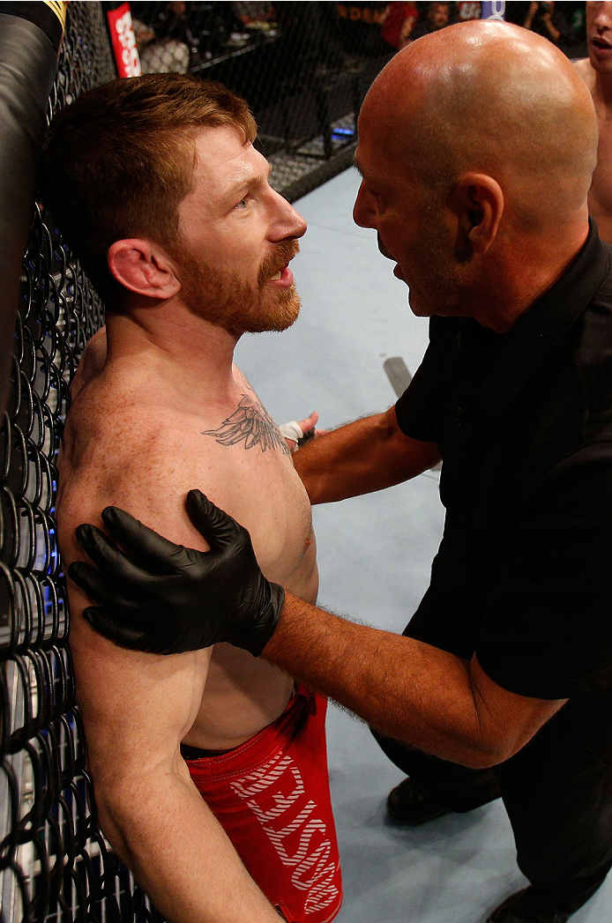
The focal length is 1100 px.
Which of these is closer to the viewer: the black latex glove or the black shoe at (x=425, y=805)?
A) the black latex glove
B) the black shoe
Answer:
A)
